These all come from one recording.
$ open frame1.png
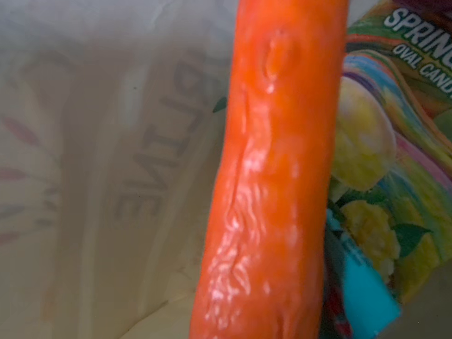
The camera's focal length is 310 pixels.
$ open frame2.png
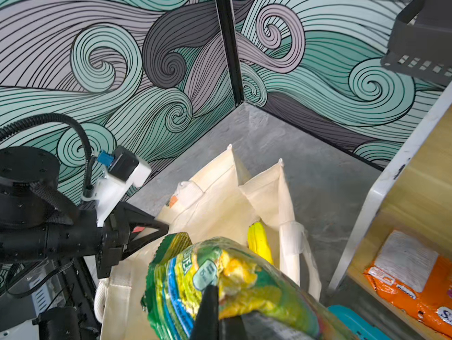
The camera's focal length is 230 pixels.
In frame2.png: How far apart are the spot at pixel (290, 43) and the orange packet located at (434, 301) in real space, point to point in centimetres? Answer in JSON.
{"result_cm": 57.4}

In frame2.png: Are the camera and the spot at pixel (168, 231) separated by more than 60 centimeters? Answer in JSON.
{"result": false}

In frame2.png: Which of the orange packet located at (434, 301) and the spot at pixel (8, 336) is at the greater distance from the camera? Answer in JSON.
{"result": "spot at pixel (8, 336)"}

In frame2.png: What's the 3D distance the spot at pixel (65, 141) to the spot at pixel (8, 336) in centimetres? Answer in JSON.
{"result_cm": 38.3}

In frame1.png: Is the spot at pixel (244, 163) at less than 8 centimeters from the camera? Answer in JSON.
{"result": true}

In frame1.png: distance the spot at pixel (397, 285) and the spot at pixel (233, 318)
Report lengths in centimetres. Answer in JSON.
{"result_cm": 7.3}

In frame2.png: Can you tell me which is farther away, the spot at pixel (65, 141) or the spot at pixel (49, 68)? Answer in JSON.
{"result": "spot at pixel (65, 141)"}

